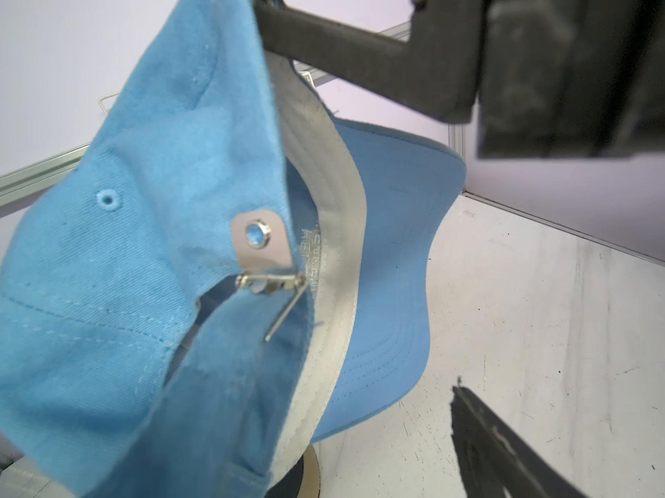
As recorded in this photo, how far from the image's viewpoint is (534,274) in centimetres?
51.1

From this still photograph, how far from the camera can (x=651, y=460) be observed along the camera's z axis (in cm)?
29.9

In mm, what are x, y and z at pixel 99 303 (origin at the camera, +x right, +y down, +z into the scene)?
(-89, 20, 108)

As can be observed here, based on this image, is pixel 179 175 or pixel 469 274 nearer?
pixel 179 175

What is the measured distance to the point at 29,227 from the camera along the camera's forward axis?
0.103m

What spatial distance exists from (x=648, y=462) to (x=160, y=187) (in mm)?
508

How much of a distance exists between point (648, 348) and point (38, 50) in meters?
0.883

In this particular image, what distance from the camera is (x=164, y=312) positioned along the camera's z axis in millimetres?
110

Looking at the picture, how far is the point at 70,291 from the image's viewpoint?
10.6cm

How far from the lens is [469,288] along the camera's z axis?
530mm

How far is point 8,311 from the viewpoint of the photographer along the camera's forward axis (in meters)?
0.101

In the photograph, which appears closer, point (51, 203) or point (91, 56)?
point (51, 203)

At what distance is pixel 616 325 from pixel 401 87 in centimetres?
55.0

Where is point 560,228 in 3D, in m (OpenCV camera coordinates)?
(0.486, -0.040, 0.584)

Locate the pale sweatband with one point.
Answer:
(333, 215)

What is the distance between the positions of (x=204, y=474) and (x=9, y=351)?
91 mm

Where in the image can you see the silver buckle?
[266,259]

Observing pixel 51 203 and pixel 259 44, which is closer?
pixel 259 44

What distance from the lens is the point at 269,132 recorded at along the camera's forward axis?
0.252 ft

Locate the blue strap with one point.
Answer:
(225,345)
